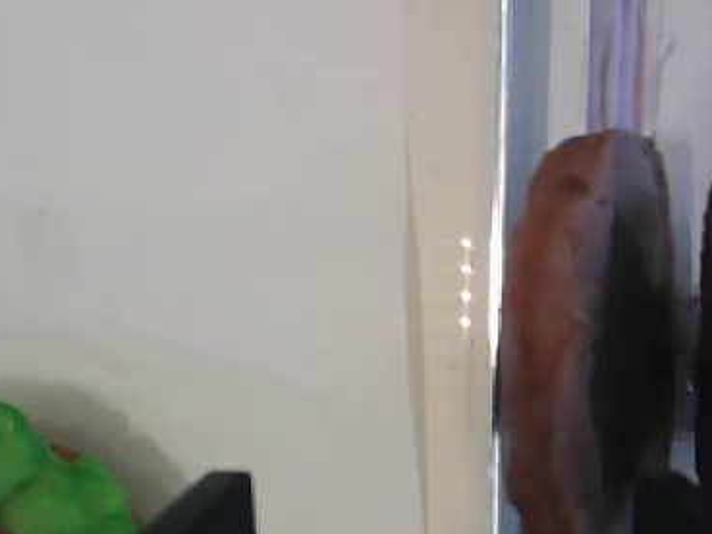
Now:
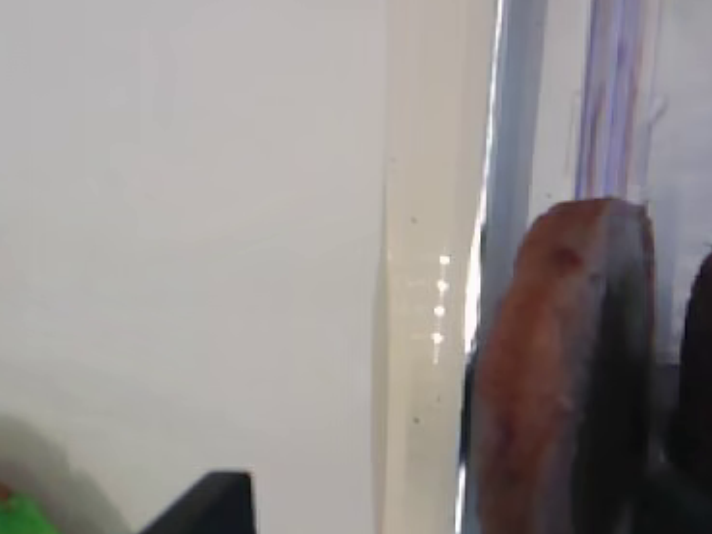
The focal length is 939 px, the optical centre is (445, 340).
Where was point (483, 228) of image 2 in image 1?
[503, 185]
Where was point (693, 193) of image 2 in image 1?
[705, 129]
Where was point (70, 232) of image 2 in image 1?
[116, 208]
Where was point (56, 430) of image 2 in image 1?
[116, 396]
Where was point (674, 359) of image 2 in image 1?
[695, 292]
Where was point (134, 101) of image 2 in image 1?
[167, 80]
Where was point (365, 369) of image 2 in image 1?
[399, 320]
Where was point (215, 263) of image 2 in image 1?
[252, 228]
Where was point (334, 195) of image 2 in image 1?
[360, 156]
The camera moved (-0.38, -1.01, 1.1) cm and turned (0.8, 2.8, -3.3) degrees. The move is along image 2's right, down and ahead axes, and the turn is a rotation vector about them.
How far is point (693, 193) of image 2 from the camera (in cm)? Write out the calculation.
In image 1: (705, 129)
Lens distortion: small
With the camera's turn undone = (705, 129) rotated by (-0.8, -2.8, 3.3) degrees = (667, 159)
Parallax in y = 159 - 193 = -34 px
Pixels from centre = 159 - 340 = -181 px
Depth = (focal length × move down - pixels from centre × move ahead) / parallax = (939 × (-1.01) - (-181) × 1.1) / (-34) = (-948.39 - (-199.1)) / (-34) = -749.29 / (-34) = 22.0 cm
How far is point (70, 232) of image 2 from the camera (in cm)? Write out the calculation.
In image 1: (116, 208)
Lens distortion: small
With the camera's turn undone = (116, 208) rotated by (-0.8, -2.8, 3.3) degrees = (72, 199)
Parallax in y = 199 - 232 = -33 px
Pixels from centre = 199 - 340 = -141 px
Depth = (focal length × move down - pixels from centre × move ahead) / parallax = (939 × (-1.01) - (-141) × 1.1) / (-33) = (-948.39 - (-155.1)) / (-33) = -793.29 / (-33) = 24.0 cm
